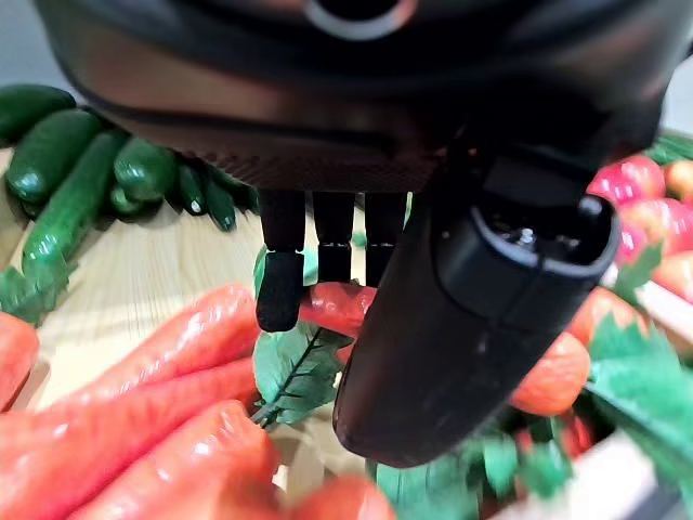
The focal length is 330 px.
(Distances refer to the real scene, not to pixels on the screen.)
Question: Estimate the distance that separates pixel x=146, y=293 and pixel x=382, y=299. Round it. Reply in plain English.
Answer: From pixel x=146, y=293 to pixel x=382, y=299 it is 24 centimetres.

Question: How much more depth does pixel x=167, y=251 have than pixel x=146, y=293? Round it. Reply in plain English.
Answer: Relative to the camera, pixel x=167, y=251 is deeper than pixel x=146, y=293 by 4 centimetres.

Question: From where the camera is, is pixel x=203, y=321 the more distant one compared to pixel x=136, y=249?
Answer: nope

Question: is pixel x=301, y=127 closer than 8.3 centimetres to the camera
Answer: yep

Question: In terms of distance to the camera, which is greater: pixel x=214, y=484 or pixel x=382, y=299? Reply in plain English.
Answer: Of pixel x=214, y=484 and pixel x=382, y=299, the more remote from the camera is pixel x=214, y=484.

